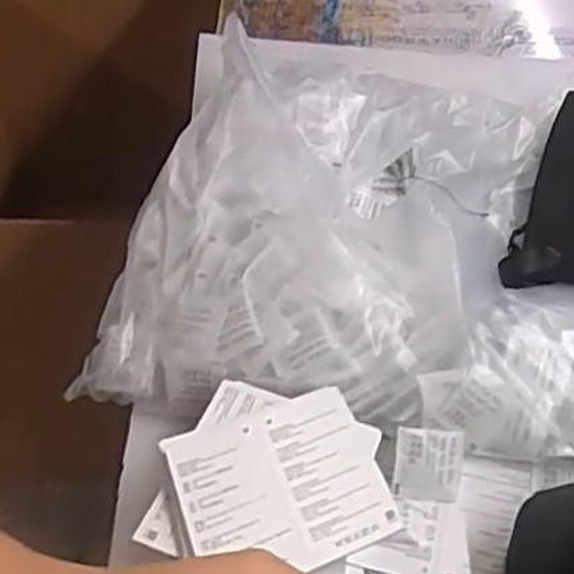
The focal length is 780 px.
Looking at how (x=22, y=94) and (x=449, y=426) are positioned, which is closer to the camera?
(x=449, y=426)

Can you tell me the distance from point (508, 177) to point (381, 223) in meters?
0.14

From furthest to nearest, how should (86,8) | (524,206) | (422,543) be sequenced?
(86,8), (524,206), (422,543)

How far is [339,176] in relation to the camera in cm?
54.9

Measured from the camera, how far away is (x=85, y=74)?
4.563ft

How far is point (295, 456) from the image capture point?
0.43m

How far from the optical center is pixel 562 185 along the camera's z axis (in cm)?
56.4

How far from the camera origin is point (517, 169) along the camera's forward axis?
60.3 centimetres

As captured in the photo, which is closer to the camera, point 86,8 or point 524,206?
point 524,206

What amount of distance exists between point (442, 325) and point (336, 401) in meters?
0.08

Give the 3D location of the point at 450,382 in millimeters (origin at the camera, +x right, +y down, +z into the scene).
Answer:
(96, 56, 458)

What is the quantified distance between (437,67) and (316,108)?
0.21 m

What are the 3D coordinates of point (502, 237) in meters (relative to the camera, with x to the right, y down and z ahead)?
(0.162, -0.037, 0.573)

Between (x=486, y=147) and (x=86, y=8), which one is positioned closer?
(x=486, y=147)

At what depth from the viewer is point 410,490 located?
458 millimetres

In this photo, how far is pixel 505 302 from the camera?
0.51 m

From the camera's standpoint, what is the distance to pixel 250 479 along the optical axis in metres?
0.42

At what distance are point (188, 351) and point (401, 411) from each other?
0.14 m

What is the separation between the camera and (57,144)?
1.44 meters

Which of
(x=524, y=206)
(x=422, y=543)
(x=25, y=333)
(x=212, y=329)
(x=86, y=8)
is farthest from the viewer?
(x=86, y=8)

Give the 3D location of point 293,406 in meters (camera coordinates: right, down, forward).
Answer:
(0.004, 0.067, 0.459)

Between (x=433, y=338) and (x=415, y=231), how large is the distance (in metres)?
0.08

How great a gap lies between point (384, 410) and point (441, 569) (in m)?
0.09
